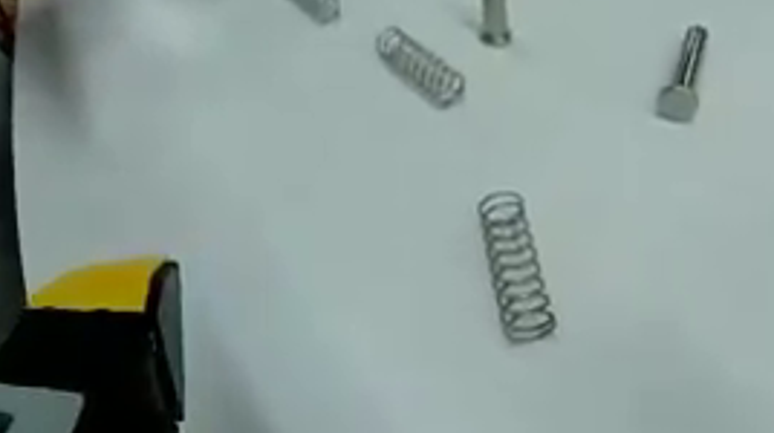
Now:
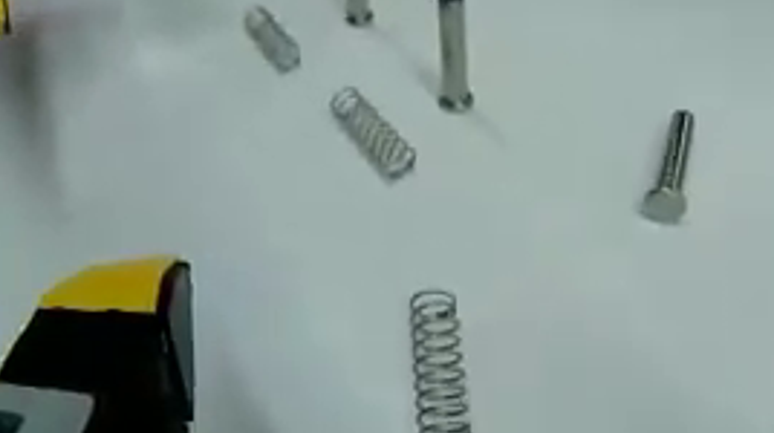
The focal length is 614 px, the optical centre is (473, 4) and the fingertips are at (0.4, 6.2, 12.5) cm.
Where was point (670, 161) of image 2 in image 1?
[683, 67]
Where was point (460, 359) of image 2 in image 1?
[534, 258]
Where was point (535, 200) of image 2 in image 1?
[580, 114]
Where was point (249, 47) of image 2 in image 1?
[287, 4]
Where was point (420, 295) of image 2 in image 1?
[488, 199]
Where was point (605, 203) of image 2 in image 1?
[628, 109]
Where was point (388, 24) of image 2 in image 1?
out of view
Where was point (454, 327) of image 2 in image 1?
[525, 228]
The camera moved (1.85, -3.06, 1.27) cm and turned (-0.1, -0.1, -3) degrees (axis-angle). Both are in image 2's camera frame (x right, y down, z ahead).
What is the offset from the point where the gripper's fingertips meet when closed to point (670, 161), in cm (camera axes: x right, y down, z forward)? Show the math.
Same point in image 1: (683, 67)
Lens distortion: small
With the camera's turn undone = (683, 67) rotated by (0.1, 0.1, 3) degrees = (681, 77)
Parallax in y = 77 - 161 = -84 px
Pixels from centre = 77 - 4 = 73 px
Depth = (focal length · move down - pixels from centre · move ahead) / parallax = (614 · (-3.06) - 73 · 1.27) / (-84) = (-1878.84 - 92.71) / (-84) = -1971.55 / (-84) = 23.5 cm
Right of the camera ≈ 8.0 cm
Down from the camera ≈ 6.4 cm
Offset = (right, down, depth) - fingertips = (8.0, 6.4, 23.5) - (0.4, 6.2, 12.5) = (7.6, 0.2, 11.0) cm
Would the fingertips close on that exact spot? no
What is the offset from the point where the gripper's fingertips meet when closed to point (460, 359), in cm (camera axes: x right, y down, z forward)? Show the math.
Same point in image 1: (534, 258)
Lens distortion: too large to triangulate
Depth ≈ 17.3 cm
Right of the camera ≈ -0.4 cm
Down from the camera ≈ 11.4 cm
Offset = (right, down, depth) - fingertips = (-0.4, 11.4, 17.3) - (0.4, 6.2, 12.5) = (-0.8, 5.2, 4.8) cm
Would the fingertips close on that exact spot? no
